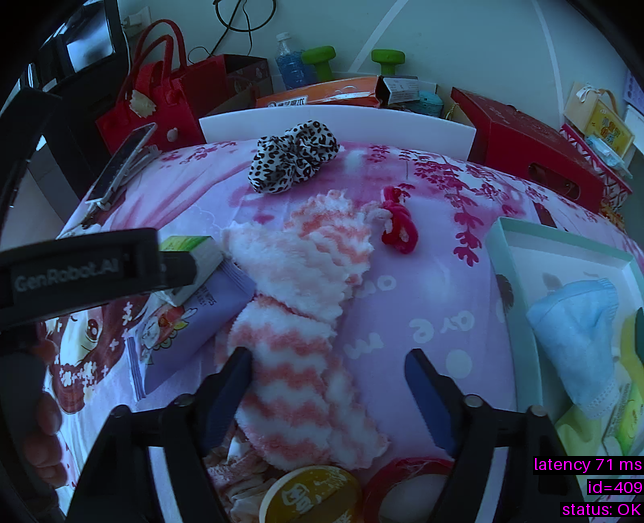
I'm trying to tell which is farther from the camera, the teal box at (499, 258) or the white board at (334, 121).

white board

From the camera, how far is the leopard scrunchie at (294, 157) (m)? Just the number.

0.207

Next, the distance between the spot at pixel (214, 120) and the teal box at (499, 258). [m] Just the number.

0.413

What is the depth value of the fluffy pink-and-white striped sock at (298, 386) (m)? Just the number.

0.109

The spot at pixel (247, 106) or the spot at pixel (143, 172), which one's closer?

spot at pixel (143, 172)

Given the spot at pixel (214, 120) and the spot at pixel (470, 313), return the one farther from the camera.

spot at pixel (214, 120)

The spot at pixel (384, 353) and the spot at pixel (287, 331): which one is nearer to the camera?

spot at pixel (287, 331)

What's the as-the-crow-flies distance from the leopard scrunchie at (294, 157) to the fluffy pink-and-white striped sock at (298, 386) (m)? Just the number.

0.193

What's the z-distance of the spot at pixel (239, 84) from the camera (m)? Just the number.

0.363

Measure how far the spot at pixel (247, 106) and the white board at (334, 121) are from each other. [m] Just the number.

0.280

